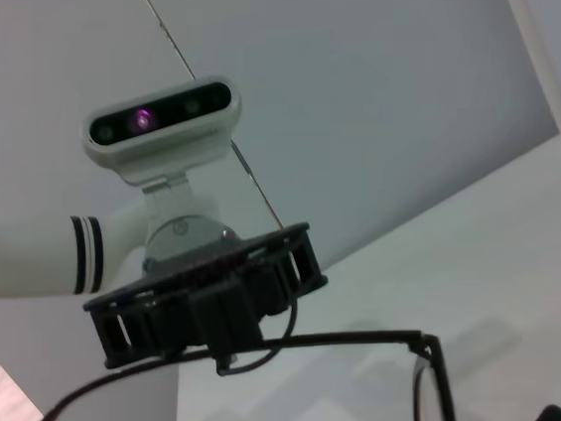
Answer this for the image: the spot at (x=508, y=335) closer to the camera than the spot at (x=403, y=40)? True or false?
true
